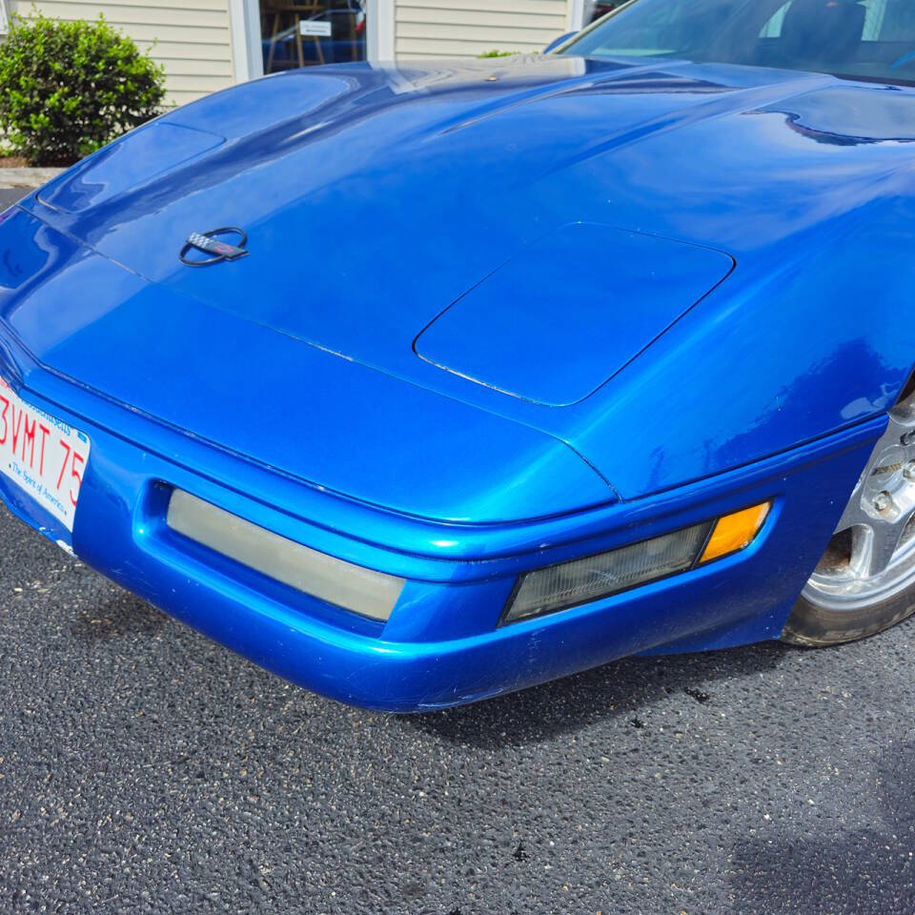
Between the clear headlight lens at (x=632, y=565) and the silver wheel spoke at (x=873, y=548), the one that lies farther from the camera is the silver wheel spoke.
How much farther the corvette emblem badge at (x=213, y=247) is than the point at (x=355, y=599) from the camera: 0.37 metres.
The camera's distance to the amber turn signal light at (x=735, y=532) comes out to 2.09 metres.
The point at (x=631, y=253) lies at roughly 2.18 metres from the camera.
